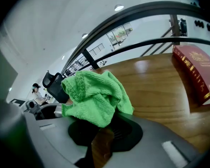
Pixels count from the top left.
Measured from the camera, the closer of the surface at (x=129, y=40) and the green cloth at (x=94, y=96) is the green cloth at (x=94, y=96).
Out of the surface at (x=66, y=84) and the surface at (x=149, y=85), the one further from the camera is the surface at (x=149, y=85).
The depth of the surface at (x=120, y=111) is 84 mm.
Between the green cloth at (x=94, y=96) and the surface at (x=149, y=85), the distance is 173 mm.
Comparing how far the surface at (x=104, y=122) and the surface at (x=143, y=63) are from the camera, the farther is the surface at (x=143, y=63).
